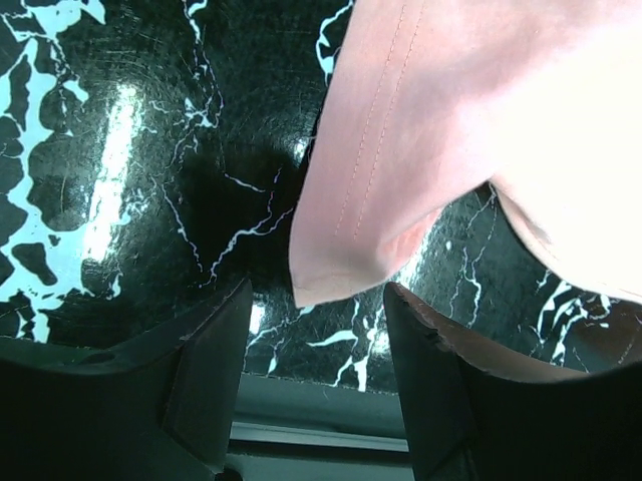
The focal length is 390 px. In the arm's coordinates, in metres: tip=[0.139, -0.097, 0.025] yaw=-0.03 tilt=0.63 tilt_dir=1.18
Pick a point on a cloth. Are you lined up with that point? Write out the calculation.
Cloth: pixel (453, 95)
Going straight down, the gripper lands at: (308, 280)
Offset right in the picture ≈ 0.049 m
Offset up in the picture ≈ 0.072 m
Picture right, in the arm's axes = (cos(yaw), sin(yaw)) = (cos(-0.03), sin(-0.03)) = (1.000, -0.030)
Picture up, in the arm's axes = (-sin(yaw), cos(yaw)) = (0.030, 1.000)
Move = offset right × picture right + offset up × picture up = 0.049 × (1.000, -0.030) + 0.072 × (0.030, 1.000) = (0.051, 0.071) m
Goal = tip + move = (0.139, -0.097) + (0.051, 0.071) = (0.190, -0.026) m
Length of the move = √(0.051² + 0.071²) = 0.087 m
Lined up (within 0.02 m)? 0.087 ≥ 0.02, so no
